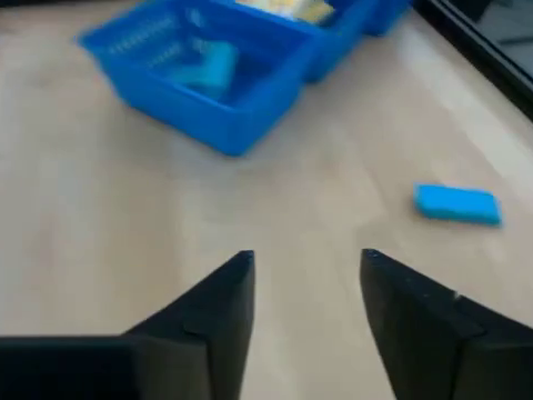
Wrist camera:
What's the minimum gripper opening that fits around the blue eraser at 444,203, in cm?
Approximately 2.2 centimeters.
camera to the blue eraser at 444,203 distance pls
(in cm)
Somewhere near 23.3 centimeters.
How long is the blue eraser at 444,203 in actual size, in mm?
Roughly 55 millimeters at its longest.
